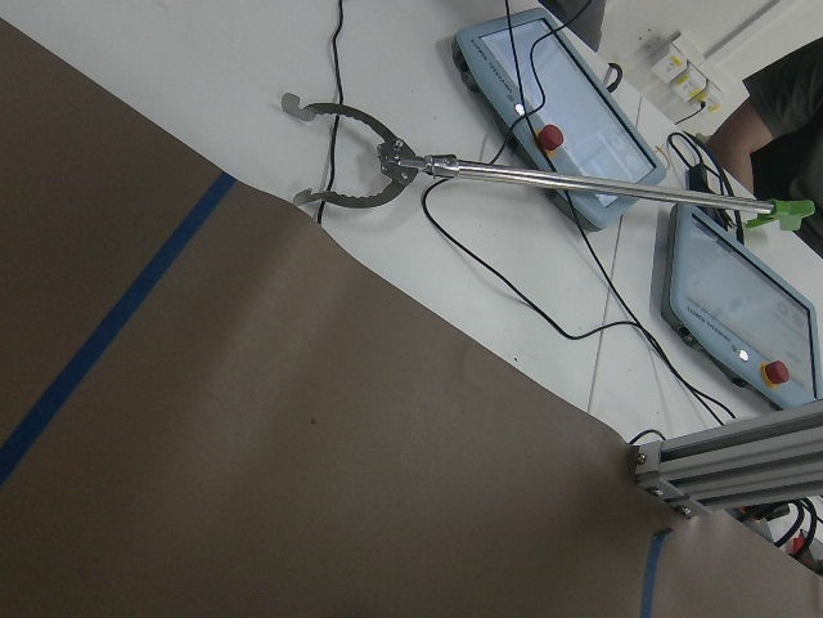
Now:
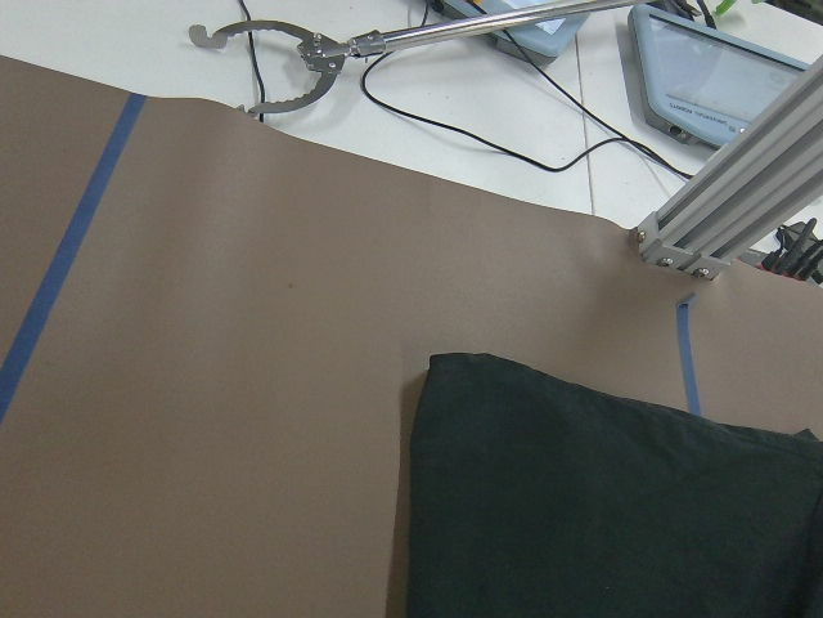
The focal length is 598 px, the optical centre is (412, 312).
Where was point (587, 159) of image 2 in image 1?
[600, 334]
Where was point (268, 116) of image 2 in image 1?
[328, 206]
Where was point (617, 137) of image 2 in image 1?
[632, 321]
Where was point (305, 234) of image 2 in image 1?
[341, 370]
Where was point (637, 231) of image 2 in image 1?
[638, 450]
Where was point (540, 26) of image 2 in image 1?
[597, 196]
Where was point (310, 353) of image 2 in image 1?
[311, 502]
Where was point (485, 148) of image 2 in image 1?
[514, 296]
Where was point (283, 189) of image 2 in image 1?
[334, 316]
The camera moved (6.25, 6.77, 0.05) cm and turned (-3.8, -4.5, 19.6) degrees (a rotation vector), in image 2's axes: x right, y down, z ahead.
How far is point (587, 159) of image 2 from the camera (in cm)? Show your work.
Match in image 1: (600, 334)
Lens distortion: small
Without the rotation = (600, 334) rotated by (3.8, 4.5, -19.6) degrees = (642, 221)
Shift in y = 221 - 159 = 62 px
Pixels from centre = 221 - 312 = -91 px
Depth = (focal length × move down - pixels from centre × move ahead) / shift = (598 × 6.77 - (-91) × 0.05) / 62 = (4048.46 - (-4.55)) / 62 = 4053.01 / 62 = 65.4 cm
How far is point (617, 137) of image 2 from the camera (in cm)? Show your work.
Match in image 1: (632, 321)
Lens distortion: small
Without the rotation = (632, 321) rotated by (3.8, 4.5, -19.6) degrees = (670, 196)
Shift in y = 196 - 137 = 59 px
Pixels from centre = 196 - 312 = -116 px
Depth = (focal length × move down - pixels from centre × move ahead) / shift = (598 × 6.77 - (-116) × 0.05) / 59 = (4048.46 - (-5.8)) / 59 = 4054.26 / 59 = 68.7 cm
